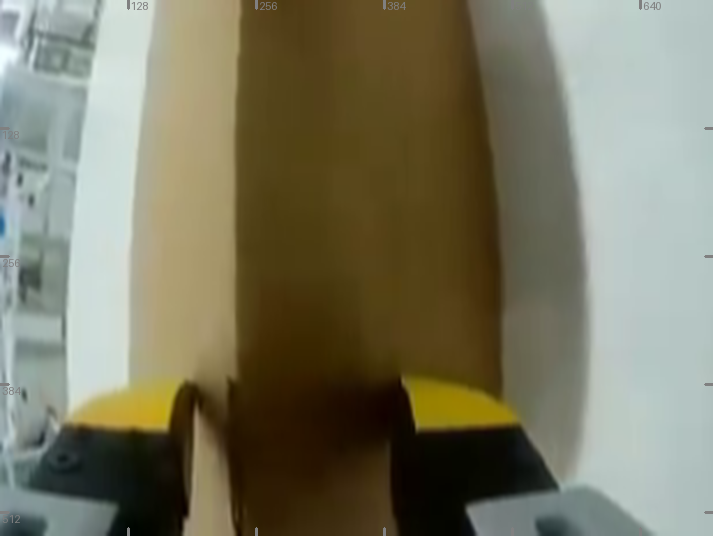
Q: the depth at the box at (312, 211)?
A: 11.2cm
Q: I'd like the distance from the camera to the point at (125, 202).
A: 53.0cm
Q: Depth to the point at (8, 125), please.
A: 171.8cm
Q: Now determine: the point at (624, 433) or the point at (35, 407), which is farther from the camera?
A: the point at (35, 407)
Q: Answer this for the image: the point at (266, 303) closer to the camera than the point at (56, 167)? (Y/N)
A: Y
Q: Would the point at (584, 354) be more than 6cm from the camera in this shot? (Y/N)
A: Y
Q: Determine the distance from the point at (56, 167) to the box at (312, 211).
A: 231.1cm
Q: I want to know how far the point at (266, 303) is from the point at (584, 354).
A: 11.2cm
